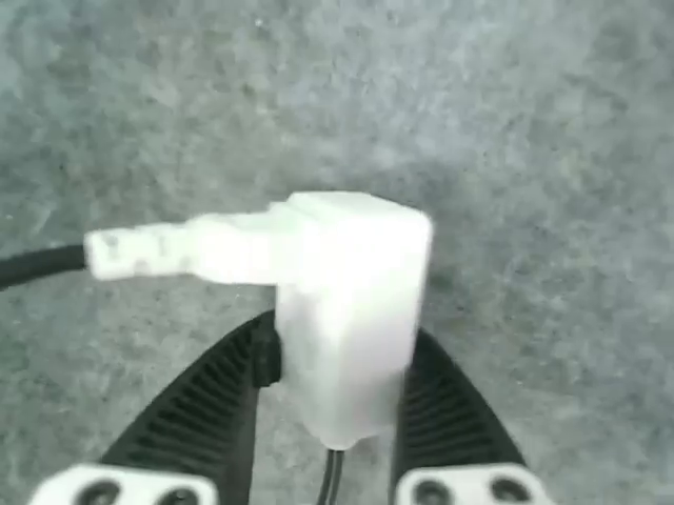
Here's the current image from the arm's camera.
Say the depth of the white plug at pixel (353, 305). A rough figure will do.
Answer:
10 cm
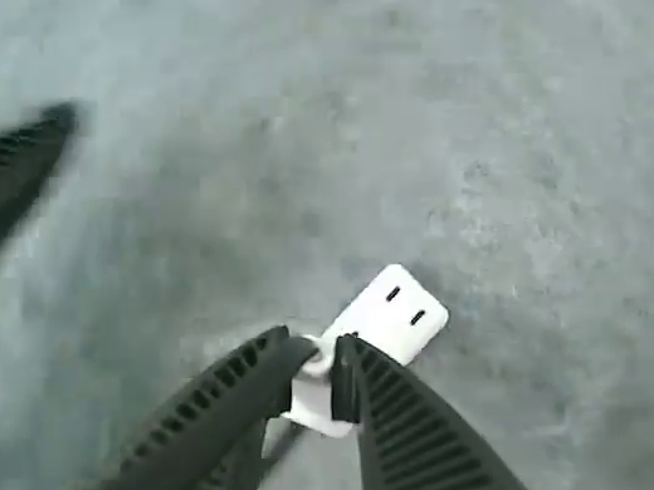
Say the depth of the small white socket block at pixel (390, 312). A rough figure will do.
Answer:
21 cm
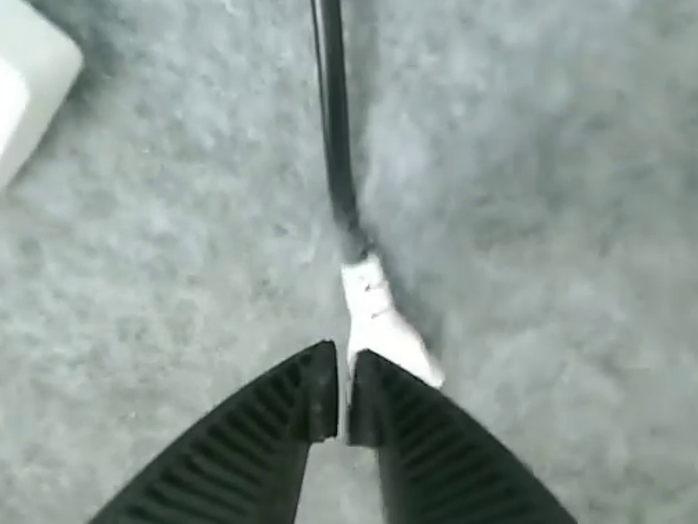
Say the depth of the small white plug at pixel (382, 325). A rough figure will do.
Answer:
16 cm
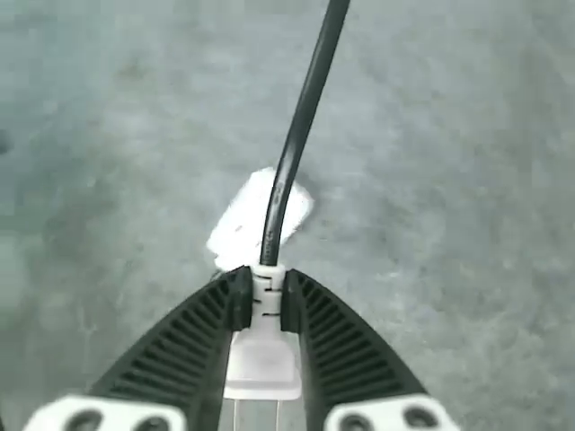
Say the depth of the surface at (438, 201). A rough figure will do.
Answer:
22 cm
